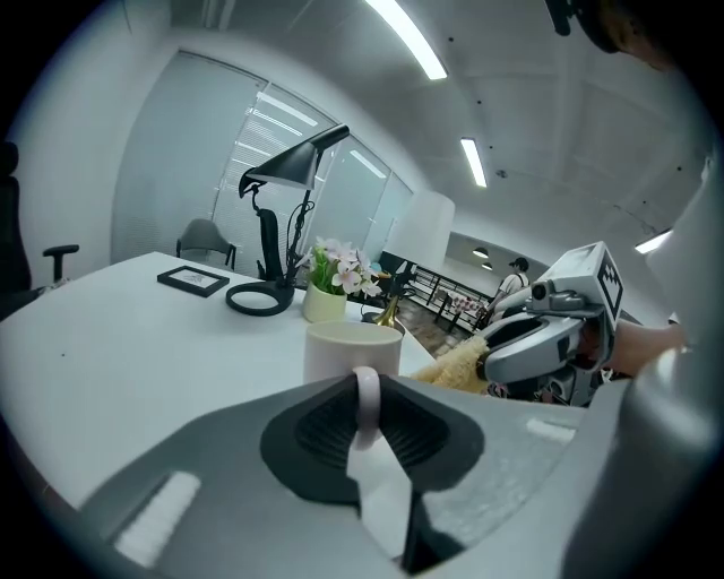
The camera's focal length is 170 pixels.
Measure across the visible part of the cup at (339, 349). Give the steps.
True size ~ 7.2 cm
Opposite edges: (305, 353), (401, 344)
Size in pixels = sqrt((401 - 305)**2 + (353 - 344)**2) = 96 px
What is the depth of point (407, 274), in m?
0.423
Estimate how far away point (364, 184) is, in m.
2.260
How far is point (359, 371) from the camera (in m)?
0.102
